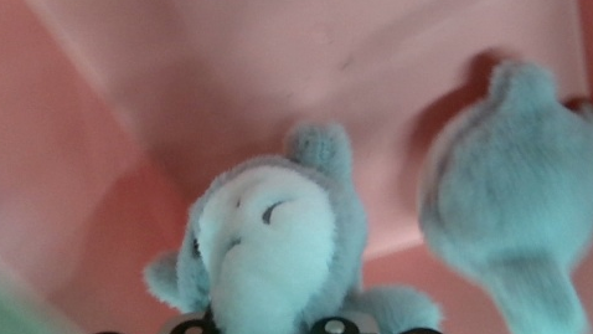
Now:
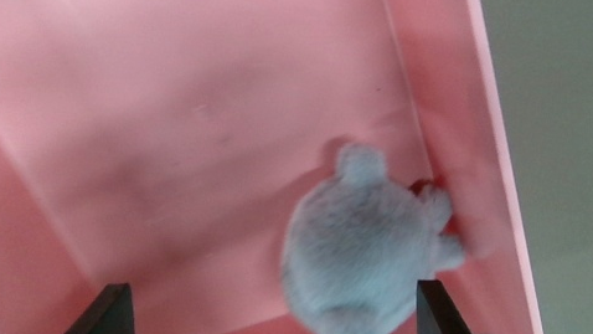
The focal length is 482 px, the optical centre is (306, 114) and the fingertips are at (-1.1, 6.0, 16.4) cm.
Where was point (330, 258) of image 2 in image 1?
[503, 202]
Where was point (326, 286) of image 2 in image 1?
[500, 233]
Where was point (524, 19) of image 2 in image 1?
out of view
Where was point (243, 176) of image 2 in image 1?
[368, 104]
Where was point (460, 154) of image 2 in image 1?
out of view
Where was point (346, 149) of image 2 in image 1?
[505, 68]
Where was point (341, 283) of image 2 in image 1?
[519, 230]
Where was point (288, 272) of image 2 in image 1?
[438, 213]
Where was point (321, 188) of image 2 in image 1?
[475, 115]
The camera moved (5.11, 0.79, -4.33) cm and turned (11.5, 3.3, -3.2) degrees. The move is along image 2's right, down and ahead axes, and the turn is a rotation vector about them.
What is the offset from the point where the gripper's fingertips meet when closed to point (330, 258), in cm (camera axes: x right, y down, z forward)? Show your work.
Same point in image 1: (503, 202)
Lens distortion: small
With the camera's turn undone = (503, 202) rotated by (-11.5, -3.3, 3.2) degrees = (474, 315)
Disparity in x = 474 − 330 = 144 px
Pixels from centre = 474 − 306 = 168 px
Depth = (focal length × move right − pixels from centre × move ahead) ÷ disparity = (482 × 5.11 − 168 × (-4.33)) ÷ 144 = (2463.02 − (-727.44)) ÷ 144 = 3190.46 ÷ 144 = 22.2 cm
Right of the camera = (x − centre x) × depth ÷ focal length = (330 − 306) × 22.2 ÷ 482 = 1.1 cm
Down from the camera = (y − centre y) × depth ÷ focal length = (258 − 114) × 22.2 ÷ 482 = 6.6 cm
From the fingertips = (right, down, depth) − fingertips = (1.1, 6.6, 22.2) − (-1.1, 6.0, 16.4) = (2.2, 0.6, 5.8) cm
Between the fingers? no
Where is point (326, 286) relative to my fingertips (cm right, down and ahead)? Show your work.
Same point in image 1: (500, 233)
Lens distortion: small
With the camera's turn undone = (500, 233) rotated by (-11.5, -3.3, 3.2) degrees = (472, 349)
Disparity in x = 472 − 326 = 146 px
Pixels from centre = 472 − 306 = 166 px
Depth = (focal length × move right − pixels from centre × move ahead) ÷ disparity = (482 × 5.11 − 166 × (-4.33)) ÷ 146 = (2463.02 − (-718.78)) ÷ 146 = 3181.8 ÷ 146 = 21.8 cm
Right of the camera = (x − centre x) × depth ÷ focal length = (326 − 306) × 21.8 ÷ 482 = 0.9 cm
Down from the camera = (y − centre y) × depth ÷ focal length = (286 − 114) × 21.8 ÷ 482 = 7.8 cm
From the fingertips = (right, down, depth) − fingertips = (0.9, 7.8, 21.8) − (-1.1, 6.0, 16.4) = (2.0, 1.8, 5.4) cm
Between the fingers? no
